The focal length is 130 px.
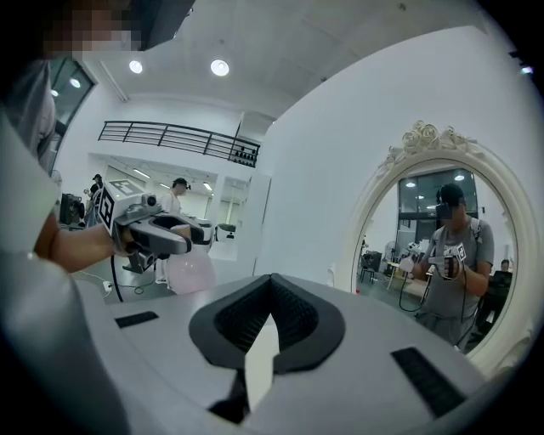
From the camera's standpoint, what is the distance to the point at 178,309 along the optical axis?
1.78 inches

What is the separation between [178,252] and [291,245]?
0.707 m

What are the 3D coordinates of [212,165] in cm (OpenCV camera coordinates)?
(-169.4, -138.1, 326.9)

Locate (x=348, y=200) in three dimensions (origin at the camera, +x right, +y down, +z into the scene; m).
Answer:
(0.281, -0.052, 0.442)

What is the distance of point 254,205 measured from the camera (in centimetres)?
158.0

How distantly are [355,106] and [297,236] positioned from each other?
75.0 cm

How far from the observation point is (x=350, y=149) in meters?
0.461

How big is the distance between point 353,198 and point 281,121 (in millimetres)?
2018

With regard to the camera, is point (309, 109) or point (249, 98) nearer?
point (309, 109)

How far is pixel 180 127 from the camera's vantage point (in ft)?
10.012

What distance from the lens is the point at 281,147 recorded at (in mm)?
1459

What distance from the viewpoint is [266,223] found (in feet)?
4.699

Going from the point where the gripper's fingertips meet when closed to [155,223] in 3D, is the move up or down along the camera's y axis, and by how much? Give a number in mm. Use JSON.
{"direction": "up", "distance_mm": 38}

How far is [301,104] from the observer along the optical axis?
3.814ft

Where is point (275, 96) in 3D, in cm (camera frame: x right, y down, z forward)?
(10.2, -423.3, 364.8)

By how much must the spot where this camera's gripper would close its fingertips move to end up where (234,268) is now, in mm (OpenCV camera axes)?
(-473, 608, 1390)

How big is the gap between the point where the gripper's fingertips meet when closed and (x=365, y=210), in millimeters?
400

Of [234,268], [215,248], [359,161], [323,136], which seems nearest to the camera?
[359,161]

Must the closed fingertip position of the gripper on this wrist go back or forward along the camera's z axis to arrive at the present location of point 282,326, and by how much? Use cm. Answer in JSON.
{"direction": "back", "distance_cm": 2.3}

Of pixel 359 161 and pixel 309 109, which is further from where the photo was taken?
pixel 309 109

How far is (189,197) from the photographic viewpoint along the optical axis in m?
4.937

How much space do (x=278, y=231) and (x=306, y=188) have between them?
1.497 feet

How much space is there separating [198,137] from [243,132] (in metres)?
1.663

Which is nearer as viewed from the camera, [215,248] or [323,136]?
[323,136]

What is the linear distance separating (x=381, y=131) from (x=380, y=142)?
48 mm

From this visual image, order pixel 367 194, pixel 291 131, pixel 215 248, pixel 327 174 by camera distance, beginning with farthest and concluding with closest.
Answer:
pixel 215 248 > pixel 291 131 > pixel 327 174 > pixel 367 194

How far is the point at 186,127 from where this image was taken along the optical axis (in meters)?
3.109
